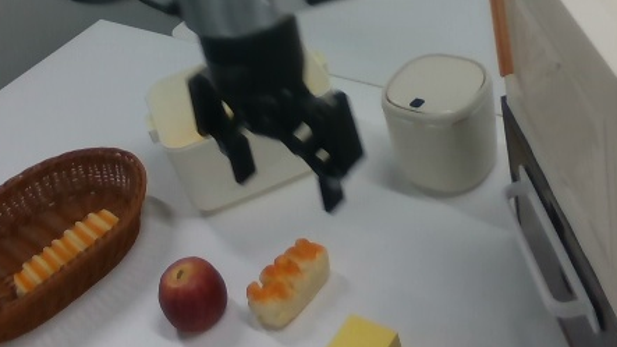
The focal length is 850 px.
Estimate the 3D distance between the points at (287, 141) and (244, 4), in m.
0.123
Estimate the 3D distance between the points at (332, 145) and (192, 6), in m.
0.142
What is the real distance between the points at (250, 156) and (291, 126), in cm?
9.8
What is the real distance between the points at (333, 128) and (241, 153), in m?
0.128
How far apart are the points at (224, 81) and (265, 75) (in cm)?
3.0
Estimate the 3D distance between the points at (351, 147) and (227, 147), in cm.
11.5
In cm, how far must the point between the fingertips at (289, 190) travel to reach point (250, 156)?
4.7
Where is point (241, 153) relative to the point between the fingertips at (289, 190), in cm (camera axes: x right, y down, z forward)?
-4.0, -2.8, 1.1
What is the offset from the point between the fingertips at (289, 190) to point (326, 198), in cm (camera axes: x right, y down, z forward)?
3.0, 0.0, -4.3
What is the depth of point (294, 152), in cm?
63.3
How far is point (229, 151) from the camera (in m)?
0.694
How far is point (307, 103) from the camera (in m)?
0.615
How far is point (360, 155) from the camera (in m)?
0.630
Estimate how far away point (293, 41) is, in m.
0.604
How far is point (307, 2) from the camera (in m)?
0.578
